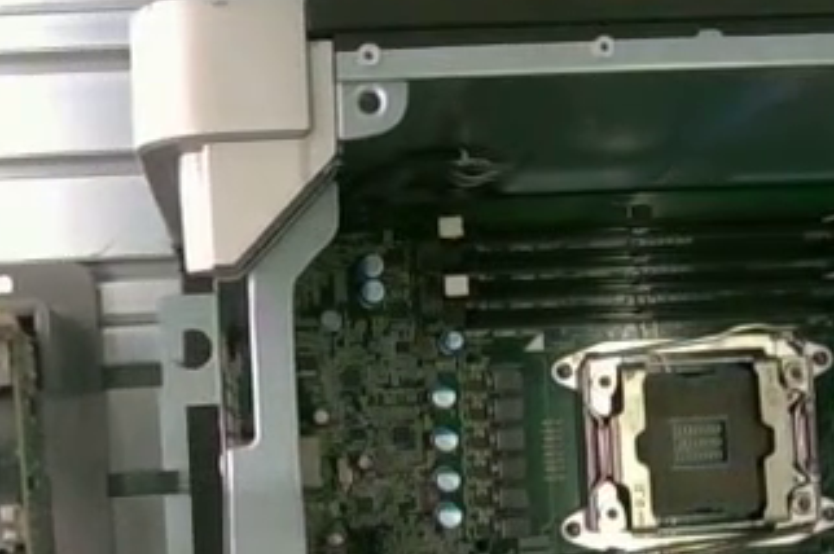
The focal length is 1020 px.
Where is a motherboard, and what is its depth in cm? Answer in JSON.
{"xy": [648, 454], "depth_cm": 35.9}
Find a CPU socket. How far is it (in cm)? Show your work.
Pixel: (700, 428)
Endpoints: (587, 445), (818, 433)
Size in the image = sqrt((818 - 587)^2 + (445 - 433)^2) = 231 px
Actual size ≈ 8.3 cm
Depth = focal length * actual size / size in the image = 1020 * 8.3 / 231 = 36.6 cm
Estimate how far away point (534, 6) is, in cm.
21.4
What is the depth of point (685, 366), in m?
0.362
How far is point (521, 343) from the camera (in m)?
0.363
